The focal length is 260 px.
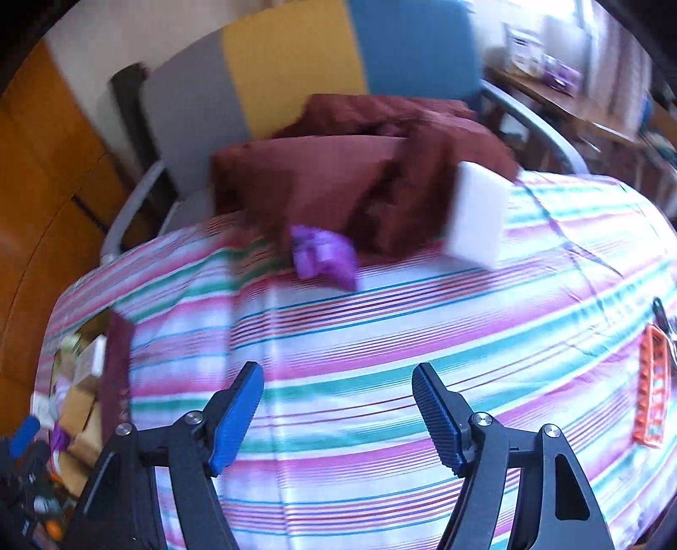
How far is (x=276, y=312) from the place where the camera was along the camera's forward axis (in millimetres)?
255

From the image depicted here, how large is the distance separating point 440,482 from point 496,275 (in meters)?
0.187

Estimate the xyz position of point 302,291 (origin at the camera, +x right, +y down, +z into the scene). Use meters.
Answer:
(-0.035, -0.001, 0.259)

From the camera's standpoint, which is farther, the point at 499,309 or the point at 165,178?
the point at 165,178

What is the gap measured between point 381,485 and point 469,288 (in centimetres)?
18.3

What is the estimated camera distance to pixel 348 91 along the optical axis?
56.5cm

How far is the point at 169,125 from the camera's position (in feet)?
1.780

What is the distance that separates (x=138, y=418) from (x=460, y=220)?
1.393 ft

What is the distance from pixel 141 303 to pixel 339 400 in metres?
0.350

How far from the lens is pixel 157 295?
32.7 cm

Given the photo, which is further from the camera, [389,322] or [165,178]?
[165,178]

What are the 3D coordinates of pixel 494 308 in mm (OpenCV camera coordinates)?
(139, 14, 199)

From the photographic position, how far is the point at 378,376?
199 millimetres

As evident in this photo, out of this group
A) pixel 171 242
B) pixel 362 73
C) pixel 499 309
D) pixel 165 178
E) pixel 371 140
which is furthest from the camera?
pixel 165 178

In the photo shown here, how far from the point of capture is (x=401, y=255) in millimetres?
248

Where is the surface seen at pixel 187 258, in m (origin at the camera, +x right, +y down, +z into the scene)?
(-0.226, -0.051, 0.343)

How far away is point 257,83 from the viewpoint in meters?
0.514

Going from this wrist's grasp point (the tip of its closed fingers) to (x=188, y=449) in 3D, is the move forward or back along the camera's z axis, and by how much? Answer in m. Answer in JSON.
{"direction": "back", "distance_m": 0.073}

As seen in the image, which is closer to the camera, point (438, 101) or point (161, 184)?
point (438, 101)

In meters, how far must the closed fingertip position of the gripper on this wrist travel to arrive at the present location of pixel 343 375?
0.084

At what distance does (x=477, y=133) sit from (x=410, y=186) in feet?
0.346

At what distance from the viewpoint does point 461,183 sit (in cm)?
19.9

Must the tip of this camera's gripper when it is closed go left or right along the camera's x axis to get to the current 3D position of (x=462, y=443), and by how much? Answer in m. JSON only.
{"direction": "right", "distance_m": 0.037}

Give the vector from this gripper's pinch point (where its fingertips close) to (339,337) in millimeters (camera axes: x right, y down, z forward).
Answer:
(1, 3, 95)

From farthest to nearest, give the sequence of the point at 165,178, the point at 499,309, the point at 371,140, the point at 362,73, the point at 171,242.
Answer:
the point at 165,178, the point at 362,73, the point at 171,242, the point at 371,140, the point at 499,309

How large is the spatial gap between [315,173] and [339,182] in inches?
1.21

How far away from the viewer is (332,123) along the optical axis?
0.461m
